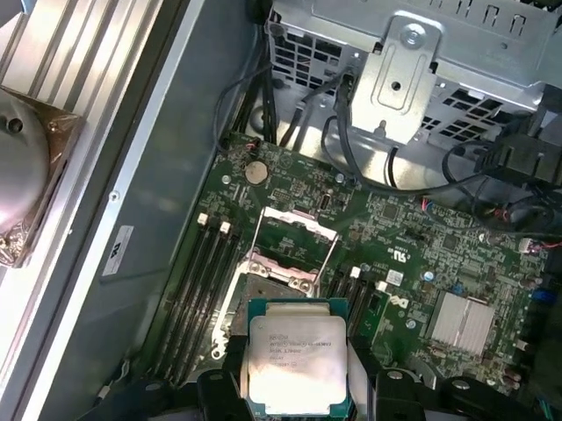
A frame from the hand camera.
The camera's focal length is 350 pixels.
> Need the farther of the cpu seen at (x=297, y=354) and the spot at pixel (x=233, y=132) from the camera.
the spot at pixel (x=233, y=132)
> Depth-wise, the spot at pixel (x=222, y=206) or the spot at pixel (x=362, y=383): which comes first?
the spot at pixel (x=362, y=383)
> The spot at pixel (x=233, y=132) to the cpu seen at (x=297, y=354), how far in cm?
21.8 centimetres
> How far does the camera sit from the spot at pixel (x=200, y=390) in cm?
10.1 centimetres
